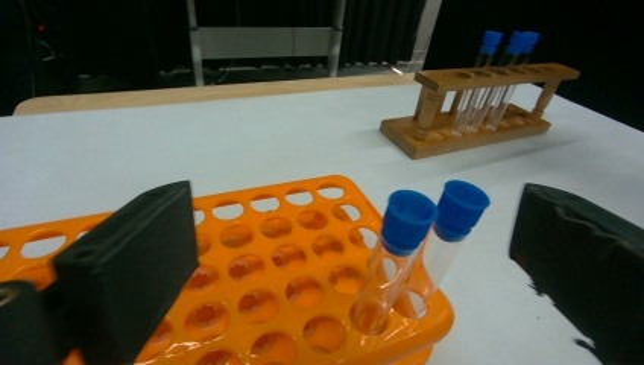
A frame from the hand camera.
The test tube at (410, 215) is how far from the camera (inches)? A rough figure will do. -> 4 in
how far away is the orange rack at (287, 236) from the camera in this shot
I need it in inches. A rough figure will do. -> 7 in
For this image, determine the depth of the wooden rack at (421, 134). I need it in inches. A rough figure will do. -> 14 in
